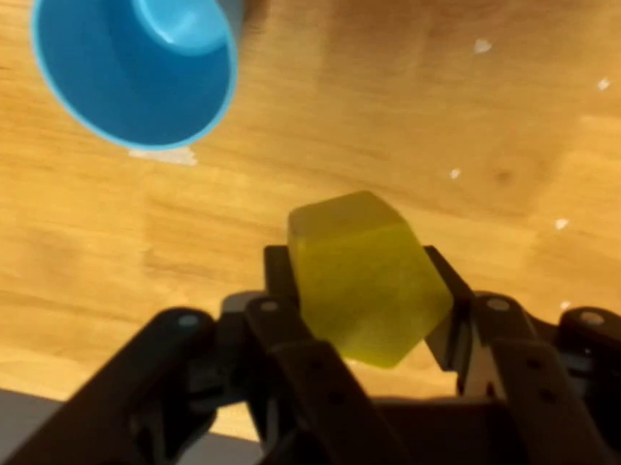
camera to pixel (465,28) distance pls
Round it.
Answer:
Approx. 27 cm.
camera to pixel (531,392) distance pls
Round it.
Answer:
Approx. 9 cm.
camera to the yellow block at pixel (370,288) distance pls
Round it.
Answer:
Approx. 14 cm.
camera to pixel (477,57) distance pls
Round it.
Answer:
Approx. 27 cm.
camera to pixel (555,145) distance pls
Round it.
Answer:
Approx. 30 cm.
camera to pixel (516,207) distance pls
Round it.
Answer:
Approx. 33 cm.
